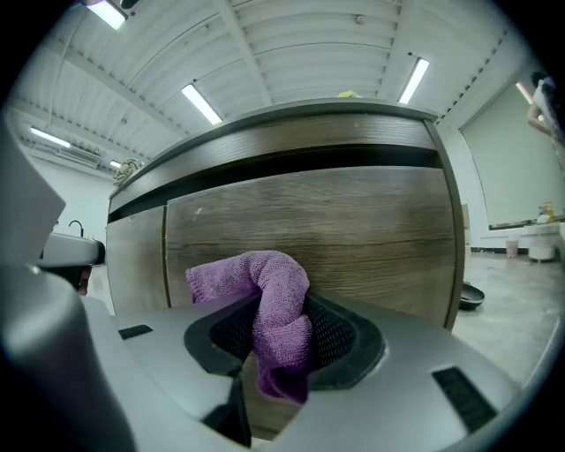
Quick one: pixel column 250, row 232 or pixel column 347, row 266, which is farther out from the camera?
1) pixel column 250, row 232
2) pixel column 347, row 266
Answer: 1
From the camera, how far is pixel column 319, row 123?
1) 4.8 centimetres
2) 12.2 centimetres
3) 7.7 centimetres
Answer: 2
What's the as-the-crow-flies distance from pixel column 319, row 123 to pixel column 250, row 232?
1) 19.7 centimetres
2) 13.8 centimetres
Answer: 2
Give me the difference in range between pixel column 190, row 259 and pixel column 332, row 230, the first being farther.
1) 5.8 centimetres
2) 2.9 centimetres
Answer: 2
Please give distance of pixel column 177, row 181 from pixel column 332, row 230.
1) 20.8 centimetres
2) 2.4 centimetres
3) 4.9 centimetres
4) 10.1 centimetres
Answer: 1
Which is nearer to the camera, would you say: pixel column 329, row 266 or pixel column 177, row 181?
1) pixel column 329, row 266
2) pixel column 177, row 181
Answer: 1
